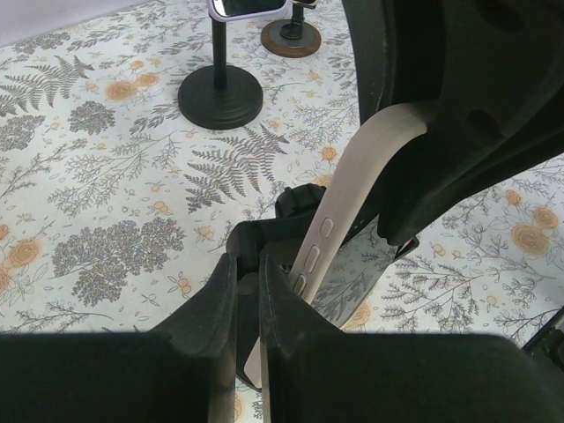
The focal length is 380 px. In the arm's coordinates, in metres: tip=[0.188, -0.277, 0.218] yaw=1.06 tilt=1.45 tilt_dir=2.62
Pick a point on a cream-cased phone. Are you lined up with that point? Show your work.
Cream-cased phone: at (398, 122)
Spot straight below the gripper: (240, 371)
Offset right in the image ≈ 0.035 m
Offset up in the image ≈ 0.006 m
Image right, in the arm's axes = (cos(yaw), sin(yaw)) = (cos(1.06), sin(1.06)) = (0.489, 0.872)
Image up, in the arm's axes = (-sin(yaw), cos(yaw)) = (-0.872, 0.489)
Move = offset right * image right + offset up * image up = 0.035 * (0.489, 0.872) + 0.006 * (-0.872, 0.489) = (0.012, 0.033) m
Target = tip + move = (0.188, -0.277) + (0.012, 0.033) = (0.200, -0.244) m
Length of the move = sqrt(0.012^2 + 0.033^2) = 0.035 m
Lined up (within 0.02 m)? 0.035 >= 0.02, so no
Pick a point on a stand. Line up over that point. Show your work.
Stand: at (219, 94)
Spot straight below the gripper: (240, 371)
Offset right in the image ≈ -0.034 m
Offset up in the image ≈ 0.331 m
Image right, in the arm's axes = (cos(yaw), sin(yaw)) = (cos(1.06), sin(1.06)) = (0.489, 0.872)
Image up, in the arm's axes = (-sin(yaw), cos(yaw)) = (-0.872, 0.489)
Move = offset right * image right + offset up * image up = -0.034 * (0.489, 0.872) + 0.331 * (-0.872, 0.489) = (-0.305, 0.132) m
Target = tip + move = (0.188, -0.277) + (-0.305, 0.132) = (-0.117, -0.145) m
Length of the move = sqrt((-0.305)^2 + 0.132^2) = 0.332 m
Lined up to begin with (within 0.02 m)? 0.332 >= 0.02, so no
